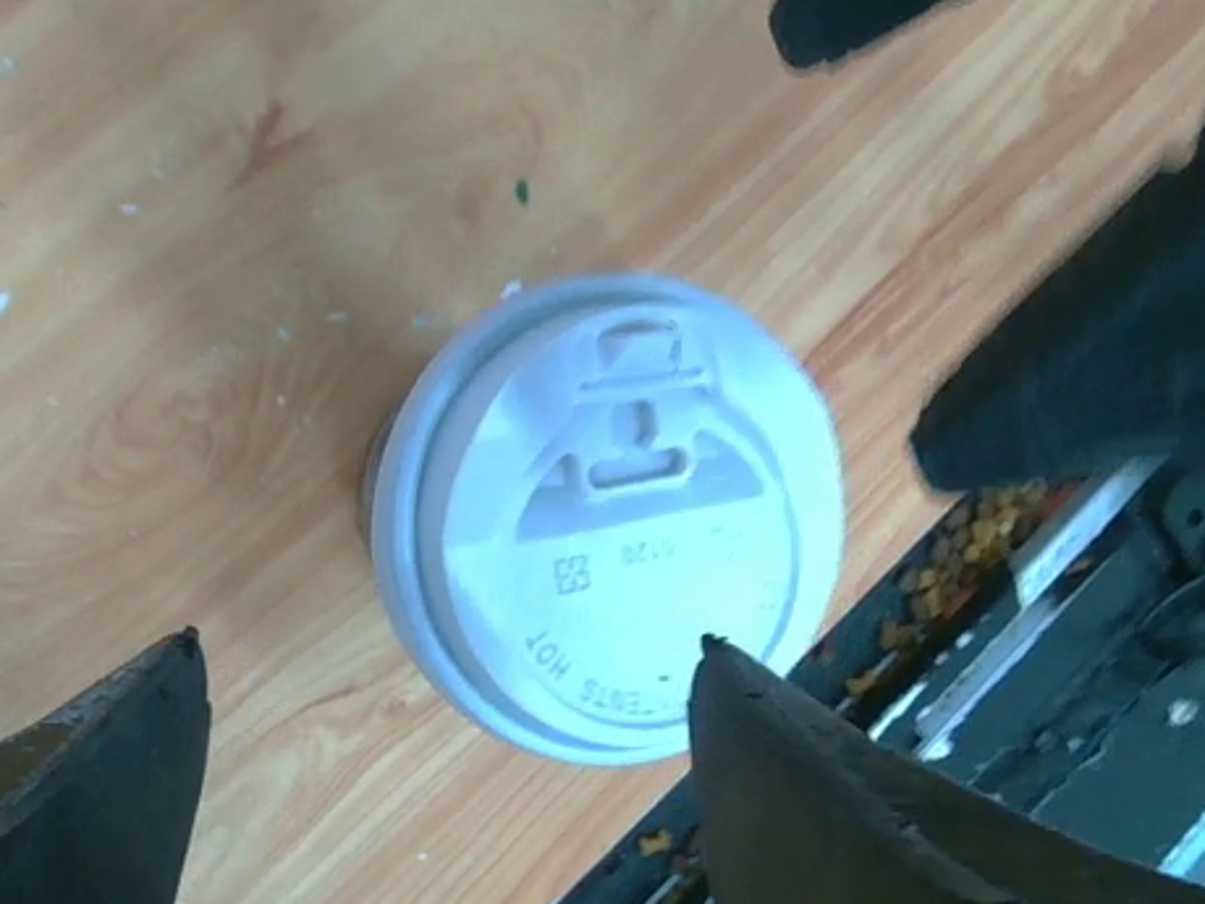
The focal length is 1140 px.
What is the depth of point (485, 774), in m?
0.304
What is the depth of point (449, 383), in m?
0.195
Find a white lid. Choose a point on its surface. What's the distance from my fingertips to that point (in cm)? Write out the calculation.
Where the fingertips would meet: at (447, 663), depth ~ 14.9 cm
White lid: at (603, 507), depth ~ 19.7 cm
Ahead = object depth - fingertip depth = 19.7 - 14.9 = 4.8 cm
Right of the fingertips ~ 2.7 cm
Down from the fingertips ~ -2.1 cm
Straight-line distance = sqrt(ahead**2 + right**2 + down**2) = sqrt(4.8**2 + 2.7**2 + (-2.1)**2) = 5.9 cm
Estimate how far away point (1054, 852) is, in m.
0.083
